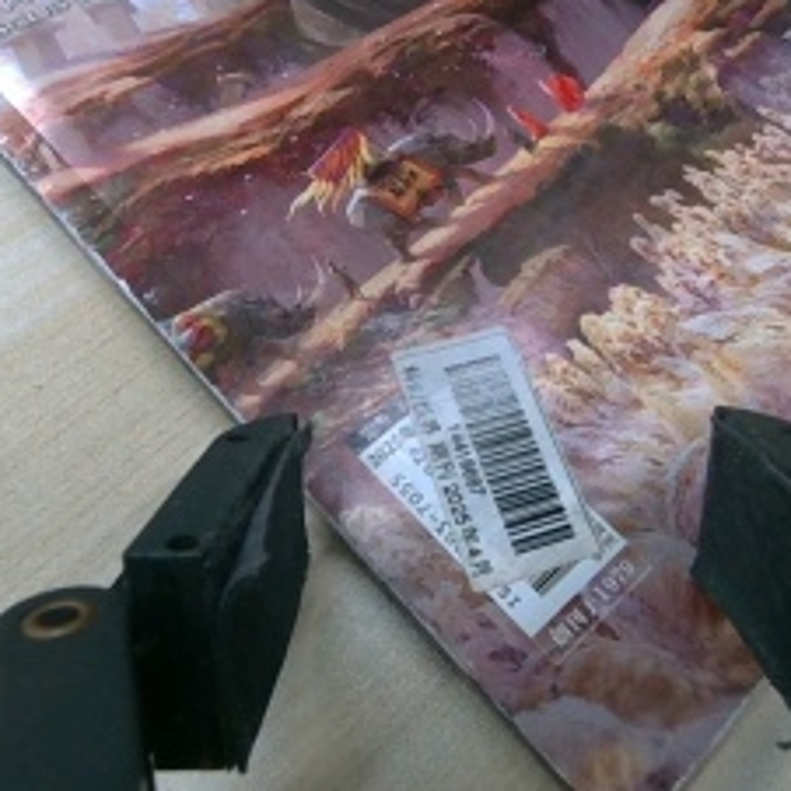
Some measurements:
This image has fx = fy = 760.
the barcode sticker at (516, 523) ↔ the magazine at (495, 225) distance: 2 inches
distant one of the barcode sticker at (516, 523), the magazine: the magazine
